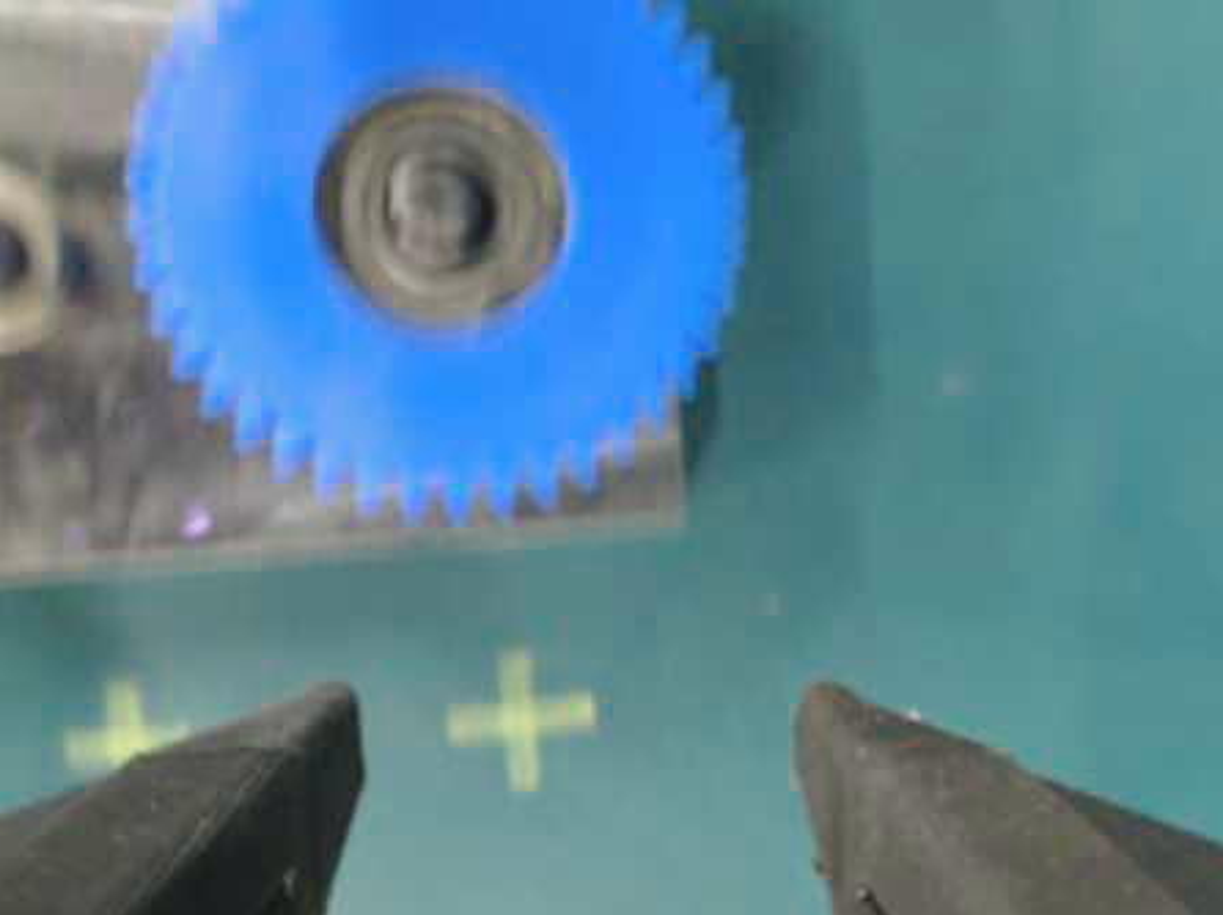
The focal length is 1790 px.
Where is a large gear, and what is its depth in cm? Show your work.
Location: (493, 391)
Edges: (141, 261), (740, 261)
Apparent size = 740 - 141 = 599 px
Physical size ≈ 8.3 cm
Distance from the camera = focal length · physical size / apparent size = 1790 · 8.3 / 599 = 24.8 cm
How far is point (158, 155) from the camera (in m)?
0.242
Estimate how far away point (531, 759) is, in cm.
32.9
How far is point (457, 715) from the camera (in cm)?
32.7
